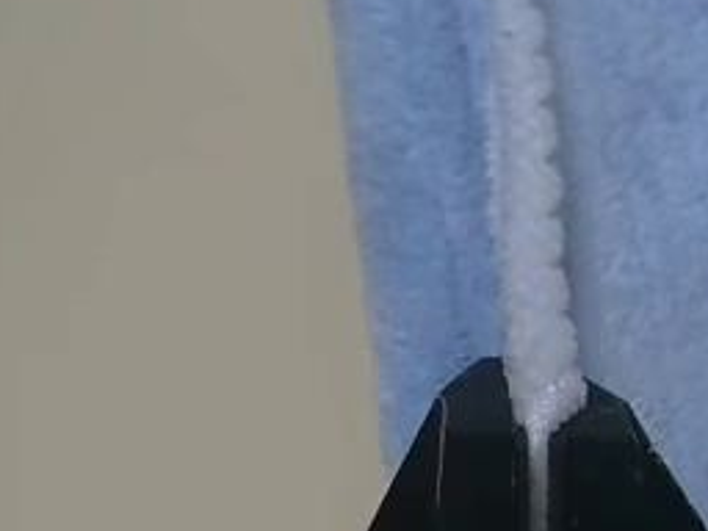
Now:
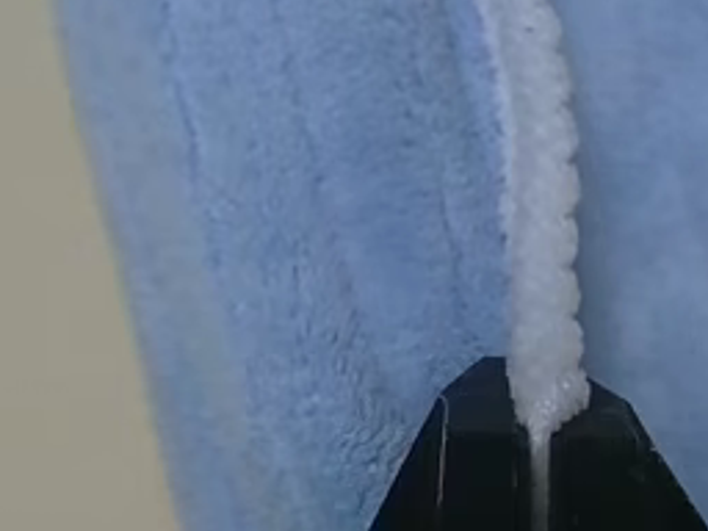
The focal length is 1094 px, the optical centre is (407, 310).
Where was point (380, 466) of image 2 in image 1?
out of view
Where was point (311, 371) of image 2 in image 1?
hidden
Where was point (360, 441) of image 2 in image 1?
out of view
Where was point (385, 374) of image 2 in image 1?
hidden
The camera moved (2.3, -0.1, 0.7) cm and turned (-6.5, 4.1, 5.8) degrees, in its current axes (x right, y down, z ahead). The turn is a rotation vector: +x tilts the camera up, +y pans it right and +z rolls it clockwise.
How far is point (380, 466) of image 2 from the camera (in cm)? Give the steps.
Same point in image 1: out of view, so can't triangulate
Depth by eye ≈ 12.9 cm
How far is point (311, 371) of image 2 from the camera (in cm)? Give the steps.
Same point in image 1: hidden, so can't triangulate
Depth by eye ≈ 13.1 cm
